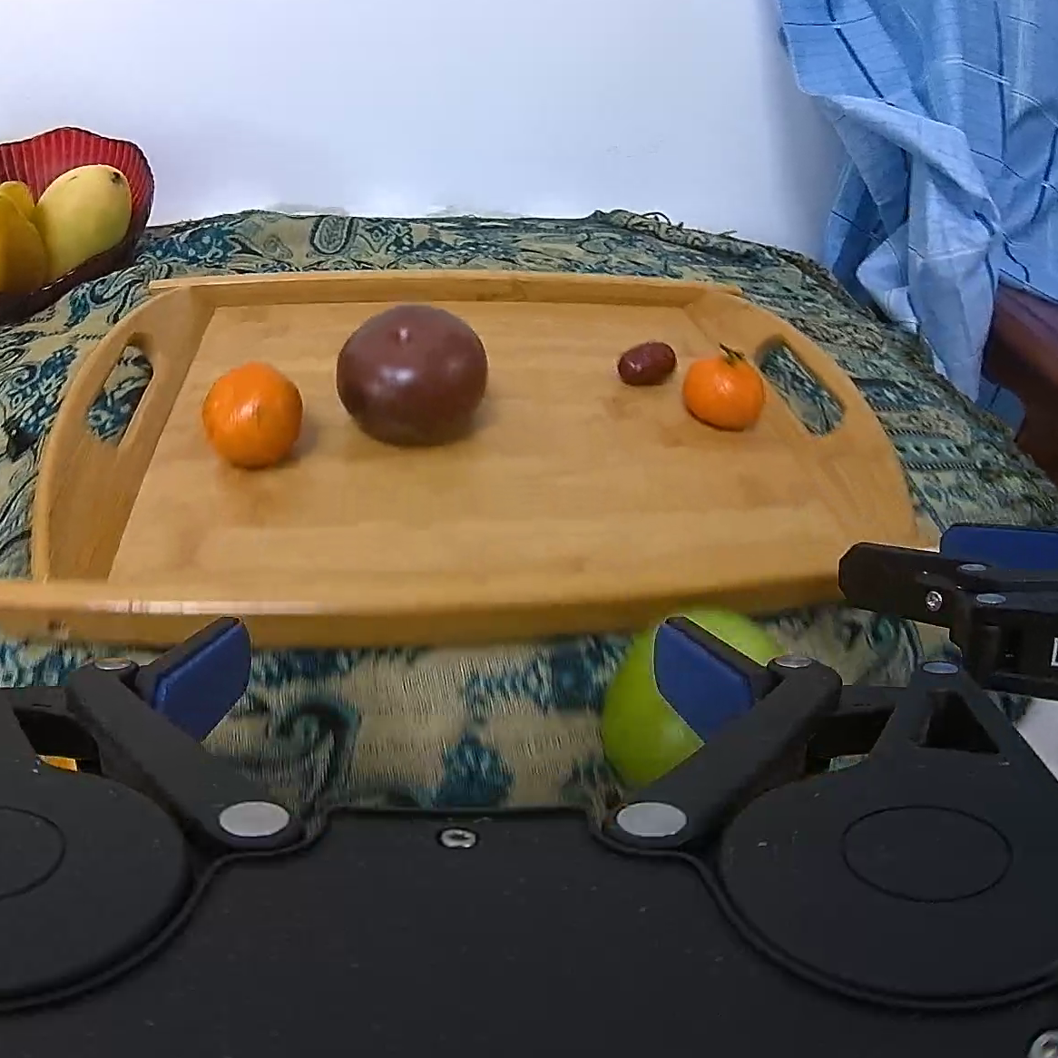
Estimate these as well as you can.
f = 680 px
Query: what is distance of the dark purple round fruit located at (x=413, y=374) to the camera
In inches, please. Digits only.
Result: 10.5
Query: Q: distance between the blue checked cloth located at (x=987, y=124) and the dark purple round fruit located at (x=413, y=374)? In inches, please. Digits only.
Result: 29.8
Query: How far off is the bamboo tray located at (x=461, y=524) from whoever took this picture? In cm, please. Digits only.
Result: 25.4
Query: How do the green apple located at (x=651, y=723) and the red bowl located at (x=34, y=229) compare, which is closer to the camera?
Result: green apple
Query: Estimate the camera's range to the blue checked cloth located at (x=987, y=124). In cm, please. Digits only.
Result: 52.1
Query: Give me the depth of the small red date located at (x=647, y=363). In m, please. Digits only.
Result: 0.329
